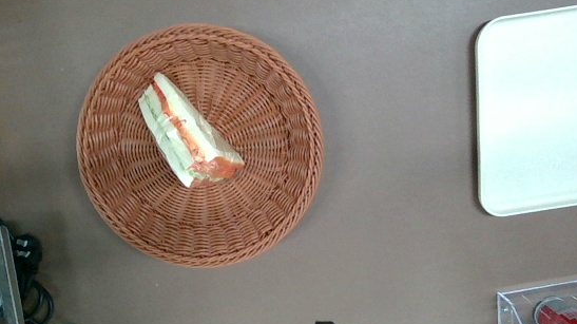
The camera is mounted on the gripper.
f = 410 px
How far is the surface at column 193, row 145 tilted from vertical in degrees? 55
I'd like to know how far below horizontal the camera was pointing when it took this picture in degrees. 76
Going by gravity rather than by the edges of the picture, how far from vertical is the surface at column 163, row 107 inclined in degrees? 41
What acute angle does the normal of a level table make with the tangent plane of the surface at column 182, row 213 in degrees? 84
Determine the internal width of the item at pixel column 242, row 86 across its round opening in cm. 27.5
